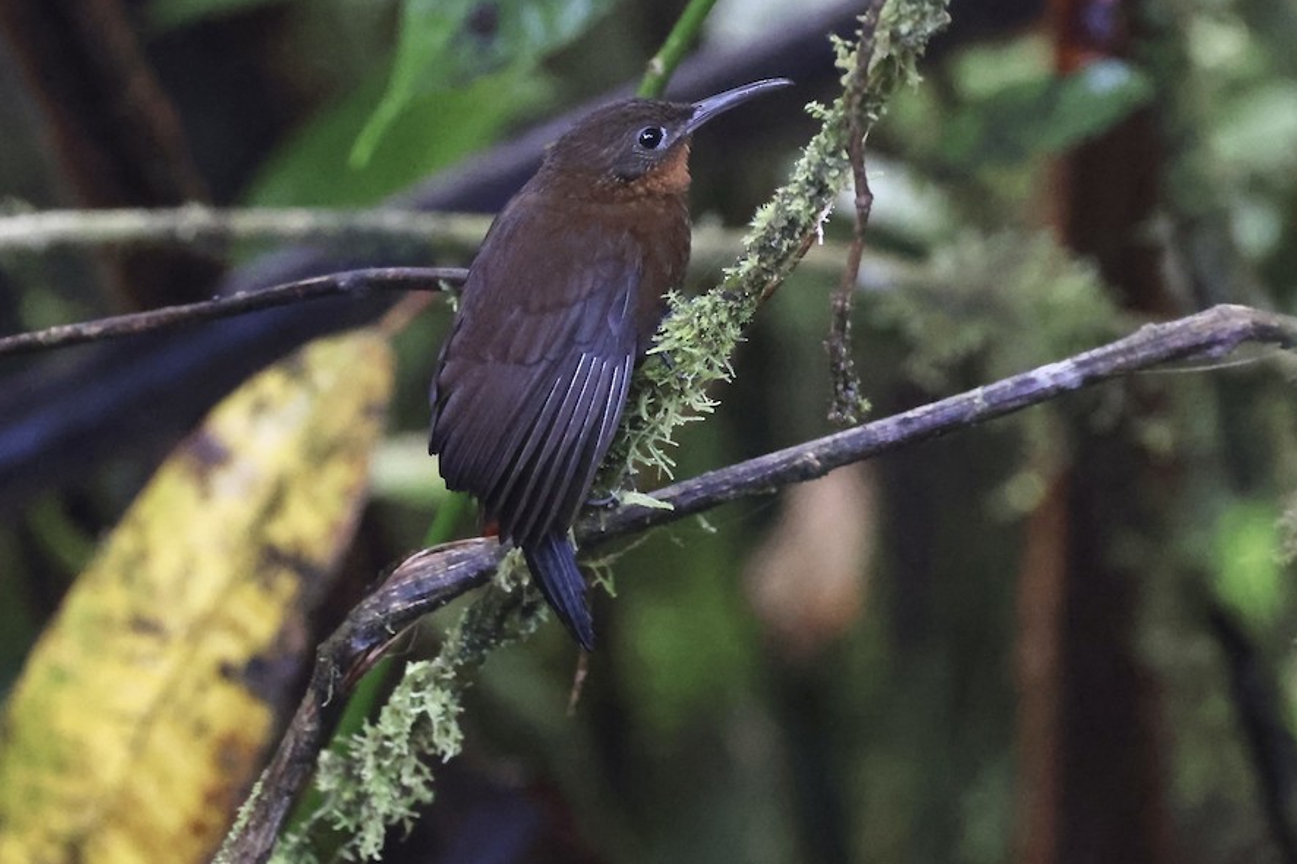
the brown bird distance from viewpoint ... 19.3 inches
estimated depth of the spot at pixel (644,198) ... 21.2 inches
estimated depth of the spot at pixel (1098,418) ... 25.7 inches
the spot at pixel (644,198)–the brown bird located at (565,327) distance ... 2.2 inches
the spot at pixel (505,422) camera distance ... 18.7 inches
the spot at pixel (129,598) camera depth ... 20.9 inches
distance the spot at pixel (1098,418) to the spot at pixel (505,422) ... 8.8 inches
